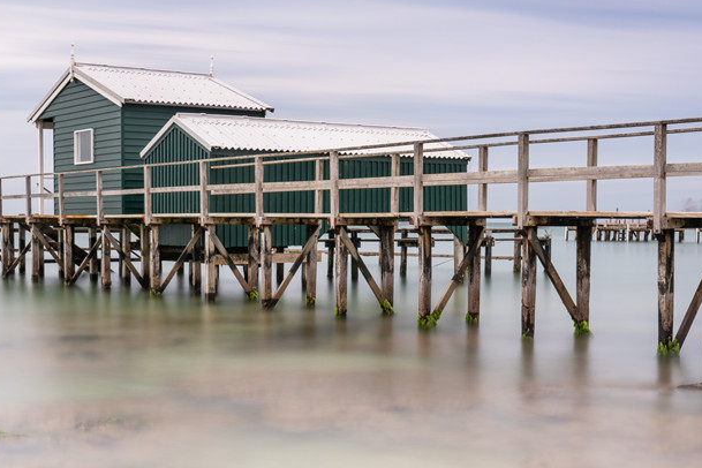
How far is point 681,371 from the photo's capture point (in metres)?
12.0

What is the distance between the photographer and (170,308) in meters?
19.3

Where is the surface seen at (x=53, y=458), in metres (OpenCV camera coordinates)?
(-2.30, 1.73, 7.56)

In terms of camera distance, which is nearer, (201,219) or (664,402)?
(664,402)

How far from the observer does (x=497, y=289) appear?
1032 inches

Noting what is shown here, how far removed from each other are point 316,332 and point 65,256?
11909 mm

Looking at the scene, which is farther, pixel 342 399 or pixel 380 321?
pixel 380 321

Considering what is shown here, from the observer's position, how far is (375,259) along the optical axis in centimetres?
4142

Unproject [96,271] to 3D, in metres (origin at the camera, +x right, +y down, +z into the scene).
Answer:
(-7.11, 1.04, 27.59)

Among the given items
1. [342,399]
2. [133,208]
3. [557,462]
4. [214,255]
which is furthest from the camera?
[133,208]

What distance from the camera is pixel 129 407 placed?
9.63 meters

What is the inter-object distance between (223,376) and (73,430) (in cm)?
309

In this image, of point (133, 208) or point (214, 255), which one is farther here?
point (133, 208)

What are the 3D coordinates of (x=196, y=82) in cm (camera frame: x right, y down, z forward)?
(-437, -428, 2839)

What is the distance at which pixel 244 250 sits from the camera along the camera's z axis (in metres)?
24.1

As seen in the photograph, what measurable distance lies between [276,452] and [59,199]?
1953 cm

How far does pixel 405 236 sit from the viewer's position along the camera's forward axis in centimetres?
2956

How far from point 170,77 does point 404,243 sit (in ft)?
26.3

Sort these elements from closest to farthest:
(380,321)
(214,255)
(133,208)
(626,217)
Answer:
(626,217) → (380,321) → (214,255) → (133,208)

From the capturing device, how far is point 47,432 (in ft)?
27.7

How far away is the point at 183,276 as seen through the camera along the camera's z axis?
93.0ft

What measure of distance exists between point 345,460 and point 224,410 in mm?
2224

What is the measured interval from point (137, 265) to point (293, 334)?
71.4 ft
